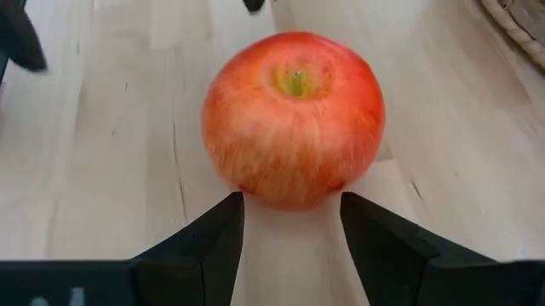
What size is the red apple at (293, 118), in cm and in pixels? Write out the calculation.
Real span ≈ 6.9 cm
Edges: (216, 169), (370, 68)
Apparent span = √((370 - 216)² + (169 - 68)²) = 184 px
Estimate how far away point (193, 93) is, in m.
0.18
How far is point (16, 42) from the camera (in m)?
0.07
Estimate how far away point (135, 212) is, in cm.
14.7
